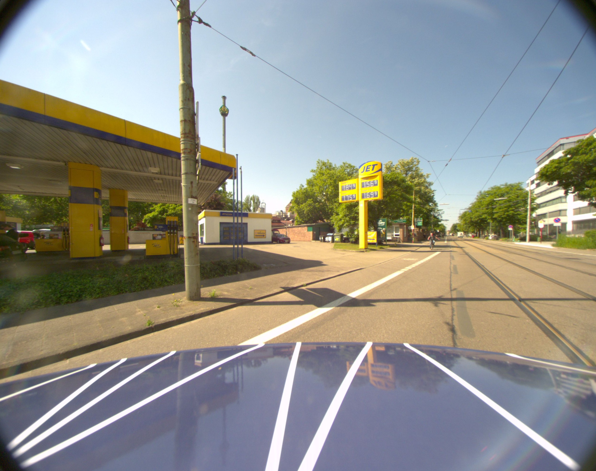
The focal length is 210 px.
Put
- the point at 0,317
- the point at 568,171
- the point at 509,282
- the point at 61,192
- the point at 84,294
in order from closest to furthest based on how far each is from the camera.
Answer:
1. the point at 0,317
2. the point at 84,294
3. the point at 509,282
4. the point at 61,192
5. the point at 568,171

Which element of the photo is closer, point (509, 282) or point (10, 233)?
point (509, 282)

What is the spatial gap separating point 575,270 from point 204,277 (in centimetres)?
1583

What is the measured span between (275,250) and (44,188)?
1744cm

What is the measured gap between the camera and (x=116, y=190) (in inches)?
613

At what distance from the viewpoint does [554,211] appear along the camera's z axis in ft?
165

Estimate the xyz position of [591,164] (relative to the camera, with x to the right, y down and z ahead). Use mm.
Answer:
(24237, -6038, 17342)

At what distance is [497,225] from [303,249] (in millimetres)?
61447

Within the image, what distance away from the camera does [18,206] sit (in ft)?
88.8

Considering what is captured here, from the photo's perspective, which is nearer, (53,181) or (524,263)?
(524,263)

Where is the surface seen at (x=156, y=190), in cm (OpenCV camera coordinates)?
(-1050, -350, 1544)

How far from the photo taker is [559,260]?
41.5 feet

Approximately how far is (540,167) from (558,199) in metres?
49.2

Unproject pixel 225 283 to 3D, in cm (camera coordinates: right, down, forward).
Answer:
(-251, 155, 716)

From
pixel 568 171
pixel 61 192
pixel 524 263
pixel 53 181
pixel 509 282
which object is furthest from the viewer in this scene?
pixel 568 171

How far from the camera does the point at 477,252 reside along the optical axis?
59.4 ft

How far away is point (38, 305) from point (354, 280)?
848cm

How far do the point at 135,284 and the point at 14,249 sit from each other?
6.16 m

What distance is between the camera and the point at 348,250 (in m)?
18.7

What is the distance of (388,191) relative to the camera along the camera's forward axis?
27948mm

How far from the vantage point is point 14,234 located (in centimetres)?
829

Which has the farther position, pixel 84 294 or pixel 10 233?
pixel 10 233

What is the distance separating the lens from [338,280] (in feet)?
26.7
